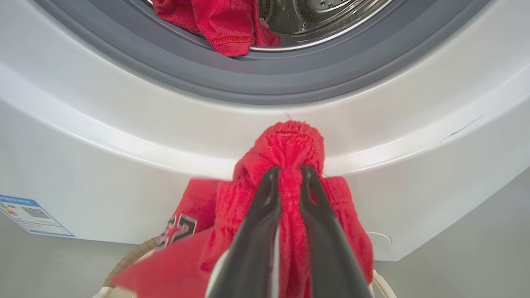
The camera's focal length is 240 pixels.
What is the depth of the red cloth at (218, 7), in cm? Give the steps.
True span ≈ 8.9 cm
Endpoints: (154, 7), (258, 7)
Apparent span = 258 - 154 = 104 px
Distance = focal length · true span / apparent span = 240 · 8.9 / 104 = 20.5 cm
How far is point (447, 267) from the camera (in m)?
0.457
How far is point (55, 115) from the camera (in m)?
0.191
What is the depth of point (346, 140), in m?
0.223
